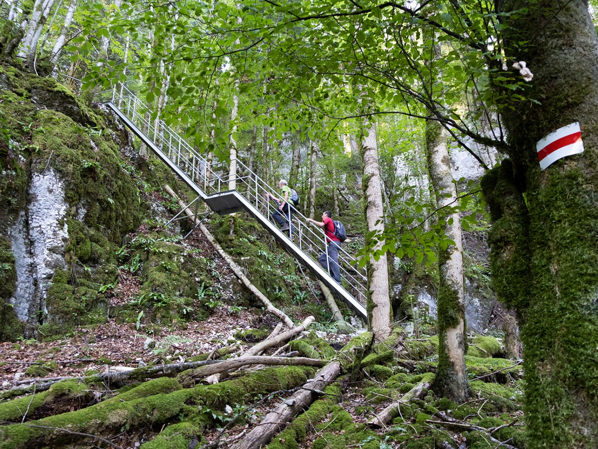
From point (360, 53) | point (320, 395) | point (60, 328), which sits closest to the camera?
point (360, 53)

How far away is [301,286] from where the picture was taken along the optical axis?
1227 cm

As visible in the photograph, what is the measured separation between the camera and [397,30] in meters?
2.81

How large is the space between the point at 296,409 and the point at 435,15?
377 centimetres

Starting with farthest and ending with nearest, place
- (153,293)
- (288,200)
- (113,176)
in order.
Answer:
1. (288,200)
2. (113,176)
3. (153,293)

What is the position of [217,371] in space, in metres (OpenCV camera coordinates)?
(-1.01, 1.82, 4.34)

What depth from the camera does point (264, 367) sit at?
4.57 metres

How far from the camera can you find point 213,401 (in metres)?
3.72

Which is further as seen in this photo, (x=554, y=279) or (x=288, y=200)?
(x=288, y=200)

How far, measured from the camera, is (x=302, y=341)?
19.5 feet

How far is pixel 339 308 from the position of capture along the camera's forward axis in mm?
11758

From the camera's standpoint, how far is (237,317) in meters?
8.53

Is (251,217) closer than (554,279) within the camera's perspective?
No

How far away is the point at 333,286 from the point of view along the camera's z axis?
843cm

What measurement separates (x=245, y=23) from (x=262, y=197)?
8.10m

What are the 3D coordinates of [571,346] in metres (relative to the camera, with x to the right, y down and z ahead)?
(1.11, 0.50, 1.42)

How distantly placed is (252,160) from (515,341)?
41.3 feet

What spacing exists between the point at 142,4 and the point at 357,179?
19.2m

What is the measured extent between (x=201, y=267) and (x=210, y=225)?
9.67 ft

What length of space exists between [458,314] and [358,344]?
1862 millimetres

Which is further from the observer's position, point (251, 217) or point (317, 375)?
point (251, 217)

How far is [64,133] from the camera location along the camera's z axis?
25.9ft

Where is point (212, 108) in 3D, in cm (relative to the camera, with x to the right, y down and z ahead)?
(-76, -102, 309)
